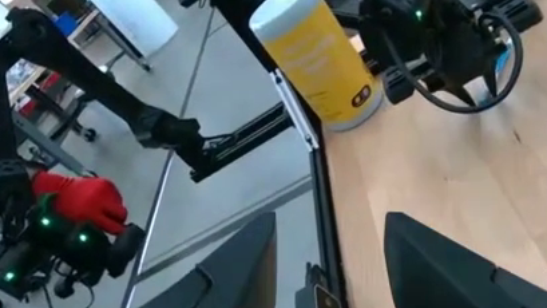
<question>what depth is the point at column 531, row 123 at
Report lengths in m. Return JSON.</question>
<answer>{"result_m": 0.46}</answer>
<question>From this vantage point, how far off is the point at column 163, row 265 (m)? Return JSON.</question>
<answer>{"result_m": 2.52}</answer>
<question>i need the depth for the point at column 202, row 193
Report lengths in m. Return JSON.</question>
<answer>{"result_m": 2.84}</answer>
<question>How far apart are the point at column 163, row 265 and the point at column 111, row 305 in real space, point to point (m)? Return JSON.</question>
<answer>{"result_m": 0.40}</answer>
